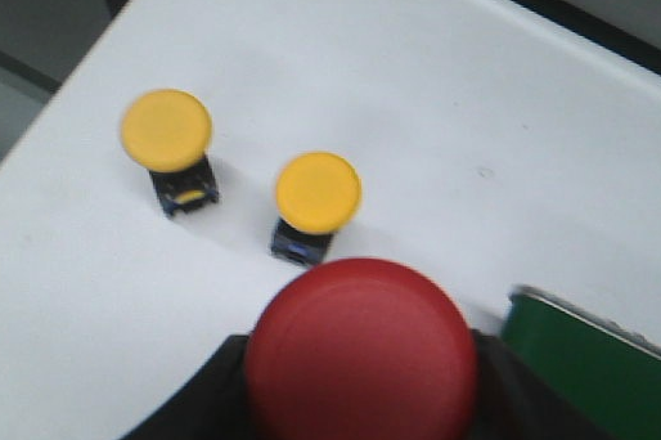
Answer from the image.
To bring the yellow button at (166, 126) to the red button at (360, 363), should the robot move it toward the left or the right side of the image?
Right.
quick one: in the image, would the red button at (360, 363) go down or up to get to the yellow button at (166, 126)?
Up.
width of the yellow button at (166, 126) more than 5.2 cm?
No.
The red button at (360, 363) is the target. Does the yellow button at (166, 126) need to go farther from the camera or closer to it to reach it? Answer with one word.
Closer.
